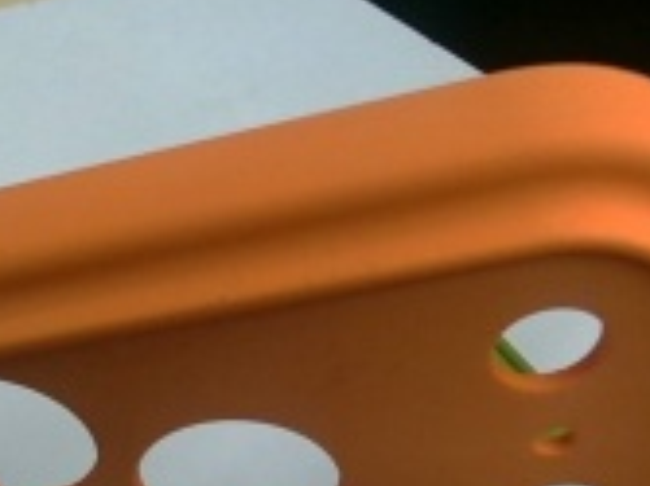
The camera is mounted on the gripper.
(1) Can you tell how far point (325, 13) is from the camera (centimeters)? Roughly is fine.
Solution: 49
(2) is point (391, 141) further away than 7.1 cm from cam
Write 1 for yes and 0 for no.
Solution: 0
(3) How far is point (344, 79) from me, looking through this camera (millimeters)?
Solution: 441
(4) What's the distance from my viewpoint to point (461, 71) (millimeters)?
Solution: 495
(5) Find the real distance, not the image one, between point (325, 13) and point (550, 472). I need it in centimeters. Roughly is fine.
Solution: 44
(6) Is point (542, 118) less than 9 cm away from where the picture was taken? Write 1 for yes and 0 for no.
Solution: 1
